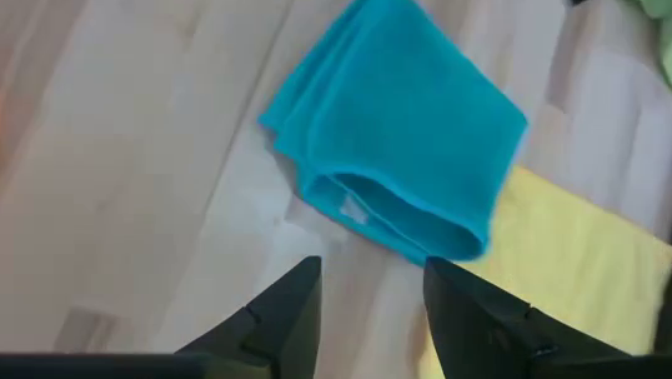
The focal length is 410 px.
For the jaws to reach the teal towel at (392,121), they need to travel 0.027 metres right, 0.012 metres up and 0.169 metres forward.
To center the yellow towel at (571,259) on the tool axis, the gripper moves 0.197 metres right and 0.116 metres down.
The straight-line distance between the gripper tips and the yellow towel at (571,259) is 0.315 metres.
